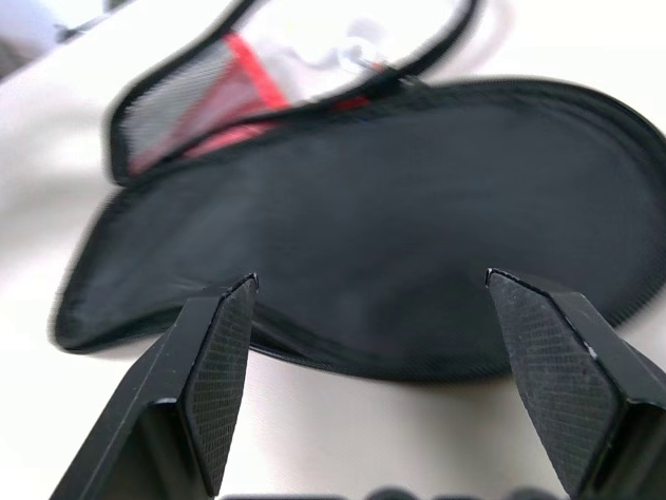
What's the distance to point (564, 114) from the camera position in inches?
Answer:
6.9
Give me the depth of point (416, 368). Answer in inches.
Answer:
5.2
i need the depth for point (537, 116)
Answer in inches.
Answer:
7.1
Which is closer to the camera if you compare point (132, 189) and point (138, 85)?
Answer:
point (132, 189)
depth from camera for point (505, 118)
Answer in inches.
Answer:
7.3
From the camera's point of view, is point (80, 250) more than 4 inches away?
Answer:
yes
